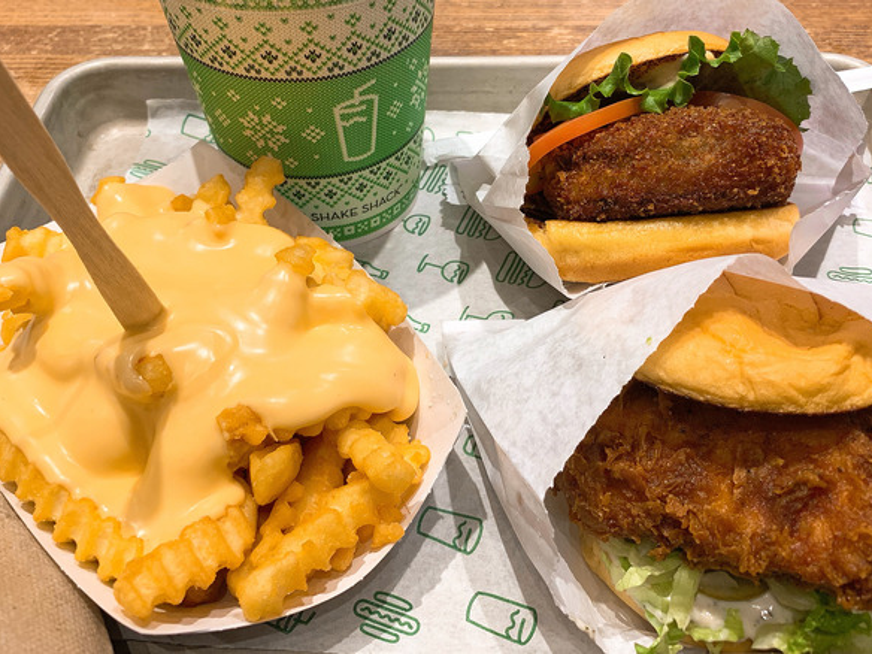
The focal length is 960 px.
Q1. Range to the bottom bun at column 659, row 241 (inches)? Leave out the unit.
A1. 14.0

Q2. Range to the fried patty at column 759, row 490 (inches)? Leave out the unit.
A2. 11.2

Q3. Range to the burger at column 665, row 156 (inches)? Leave out the unit.
A3. 13.8

Q4. Range to the top bun at column 781, row 354 (inches)? Leave out the unit.
A4. 11.1

Q5. How wide does the hand have to open to take the burger at column 665, row 156 (inches)? Leave out the unit.
A5. 3.4

